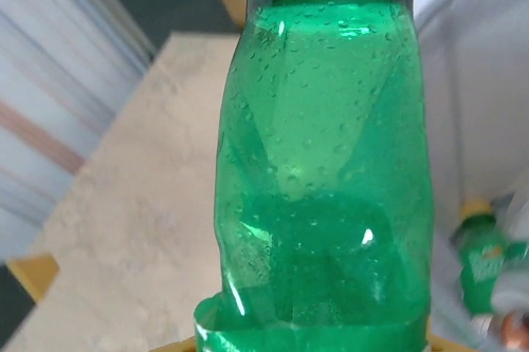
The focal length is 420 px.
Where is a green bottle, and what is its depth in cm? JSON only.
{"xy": [324, 208], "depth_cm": 6.0}
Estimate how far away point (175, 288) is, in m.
0.527
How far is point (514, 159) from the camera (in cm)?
36.4
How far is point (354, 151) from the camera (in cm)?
6.2
